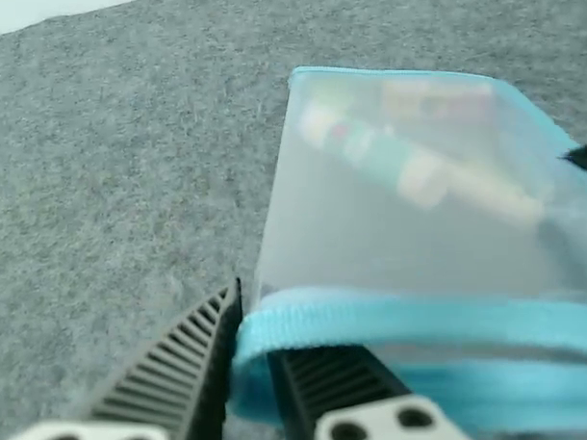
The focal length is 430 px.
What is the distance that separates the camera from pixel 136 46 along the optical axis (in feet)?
1.130

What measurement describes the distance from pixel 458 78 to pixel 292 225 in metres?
0.143

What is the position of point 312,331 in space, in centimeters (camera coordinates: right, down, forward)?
(0.4, 2.5, 9.7)

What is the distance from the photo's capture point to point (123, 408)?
79 millimetres

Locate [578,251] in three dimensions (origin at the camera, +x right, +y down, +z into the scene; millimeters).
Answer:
(126, 14, 193)

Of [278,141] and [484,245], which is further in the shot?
[278,141]

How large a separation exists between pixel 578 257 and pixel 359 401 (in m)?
0.158

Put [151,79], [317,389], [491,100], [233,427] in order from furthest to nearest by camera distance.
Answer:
1. [151,79]
2. [491,100]
3. [233,427]
4. [317,389]

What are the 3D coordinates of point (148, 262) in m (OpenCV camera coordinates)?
(-0.077, 0.022, 0.230)

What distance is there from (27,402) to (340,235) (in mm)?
163

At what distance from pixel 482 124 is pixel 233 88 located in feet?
0.533

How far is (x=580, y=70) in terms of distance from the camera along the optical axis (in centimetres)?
26.4

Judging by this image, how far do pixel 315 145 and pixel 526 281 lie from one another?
124 mm

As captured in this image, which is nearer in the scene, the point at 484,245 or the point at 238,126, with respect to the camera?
the point at 484,245

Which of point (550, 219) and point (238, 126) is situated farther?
point (238, 126)

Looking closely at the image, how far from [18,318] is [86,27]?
26.1 cm

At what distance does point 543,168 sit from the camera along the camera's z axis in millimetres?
222

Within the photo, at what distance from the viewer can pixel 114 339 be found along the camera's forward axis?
20.8 centimetres

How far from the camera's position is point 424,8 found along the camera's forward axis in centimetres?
32.1

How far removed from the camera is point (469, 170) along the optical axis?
221 millimetres

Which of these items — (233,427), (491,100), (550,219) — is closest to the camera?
(233,427)

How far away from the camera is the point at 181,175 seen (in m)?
0.262

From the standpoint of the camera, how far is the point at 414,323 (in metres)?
0.097
